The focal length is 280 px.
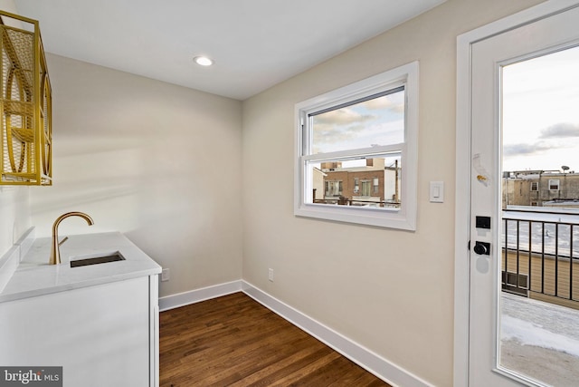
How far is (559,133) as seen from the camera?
4.12 feet

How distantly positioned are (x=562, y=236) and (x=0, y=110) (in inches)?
92.8

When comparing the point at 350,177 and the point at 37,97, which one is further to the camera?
the point at 350,177

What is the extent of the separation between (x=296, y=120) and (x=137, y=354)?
2127 millimetres

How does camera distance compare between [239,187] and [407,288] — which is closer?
[407,288]

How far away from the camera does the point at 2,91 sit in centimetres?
95

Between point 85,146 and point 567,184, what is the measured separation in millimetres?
3347

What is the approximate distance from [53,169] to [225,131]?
1.66 meters

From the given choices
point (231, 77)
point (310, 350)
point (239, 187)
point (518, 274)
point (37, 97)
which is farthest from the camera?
point (239, 187)

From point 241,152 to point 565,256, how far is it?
2980 millimetres

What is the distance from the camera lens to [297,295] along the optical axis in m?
2.65

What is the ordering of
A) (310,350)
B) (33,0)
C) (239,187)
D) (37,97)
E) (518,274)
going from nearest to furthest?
(37,97) → (518,274) → (33,0) → (310,350) → (239,187)

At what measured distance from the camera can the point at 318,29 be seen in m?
1.90

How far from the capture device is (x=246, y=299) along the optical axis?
320cm

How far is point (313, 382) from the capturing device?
73.2 inches

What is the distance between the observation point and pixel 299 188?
103 inches

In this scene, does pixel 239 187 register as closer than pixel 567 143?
No

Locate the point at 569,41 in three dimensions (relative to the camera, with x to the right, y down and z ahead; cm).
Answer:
(122, -66, 120)

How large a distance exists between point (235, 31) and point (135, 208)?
1901 millimetres

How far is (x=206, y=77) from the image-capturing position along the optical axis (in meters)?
2.76

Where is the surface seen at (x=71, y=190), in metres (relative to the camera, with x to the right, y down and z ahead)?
(-1.91, -0.02, 2.42)

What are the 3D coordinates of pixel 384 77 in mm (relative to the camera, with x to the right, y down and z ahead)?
(647, -792, 1895)

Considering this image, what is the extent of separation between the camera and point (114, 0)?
64.5 inches
